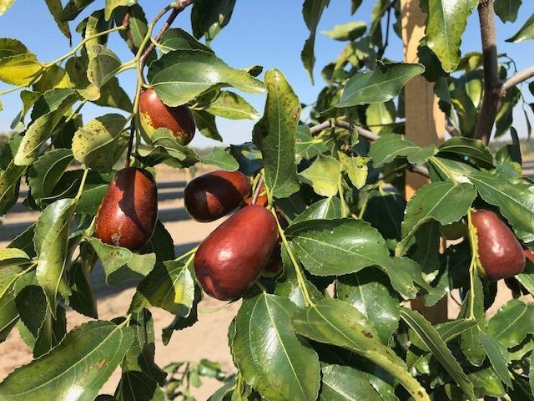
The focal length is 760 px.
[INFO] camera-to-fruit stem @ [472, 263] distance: 34.4 centimeters.
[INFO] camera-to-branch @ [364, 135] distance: 44.5 centimeters.
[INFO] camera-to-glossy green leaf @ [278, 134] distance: 30.6 centimeters.
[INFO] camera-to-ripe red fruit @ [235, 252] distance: 29.5 centimeters.
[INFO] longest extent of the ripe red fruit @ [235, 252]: 4.0 centimeters.
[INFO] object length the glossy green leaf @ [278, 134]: 5.1 centimeters.
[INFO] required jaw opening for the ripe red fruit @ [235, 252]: 2.5 centimeters.
